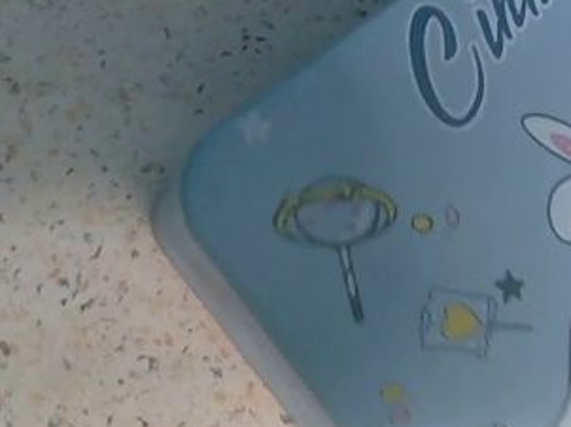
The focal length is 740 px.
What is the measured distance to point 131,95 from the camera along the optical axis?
0.645 ft

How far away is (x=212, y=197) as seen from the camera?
12.3cm

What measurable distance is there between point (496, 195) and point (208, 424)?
10.2 centimetres

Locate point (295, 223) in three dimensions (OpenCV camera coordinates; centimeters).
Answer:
(0.2, 0.2, 12.7)

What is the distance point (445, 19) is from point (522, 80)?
19 millimetres

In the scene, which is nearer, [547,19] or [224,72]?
[547,19]

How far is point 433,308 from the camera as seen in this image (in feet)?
0.436

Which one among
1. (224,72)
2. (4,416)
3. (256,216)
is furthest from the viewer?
(224,72)

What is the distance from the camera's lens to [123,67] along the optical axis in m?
0.197

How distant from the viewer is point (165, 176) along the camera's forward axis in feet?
0.647

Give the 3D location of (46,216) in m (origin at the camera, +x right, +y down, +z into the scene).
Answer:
(-0.061, 0.001, 0.188)

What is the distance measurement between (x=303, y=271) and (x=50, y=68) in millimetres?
103

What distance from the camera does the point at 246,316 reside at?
0.131 meters

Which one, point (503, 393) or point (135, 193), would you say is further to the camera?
point (135, 193)

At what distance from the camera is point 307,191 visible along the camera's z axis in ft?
0.420

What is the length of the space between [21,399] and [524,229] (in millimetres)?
127

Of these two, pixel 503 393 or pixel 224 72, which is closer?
pixel 503 393

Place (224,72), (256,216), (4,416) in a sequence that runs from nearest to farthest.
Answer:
1. (256,216)
2. (4,416)
3. (224,72)

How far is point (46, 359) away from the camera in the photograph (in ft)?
0.607

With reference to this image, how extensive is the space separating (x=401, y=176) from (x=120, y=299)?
3.59 inches

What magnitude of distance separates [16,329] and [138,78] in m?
0.072

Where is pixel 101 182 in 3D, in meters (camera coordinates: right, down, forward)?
(-0.048, -0.008, 0.192)

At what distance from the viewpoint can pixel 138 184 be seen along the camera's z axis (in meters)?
0.195
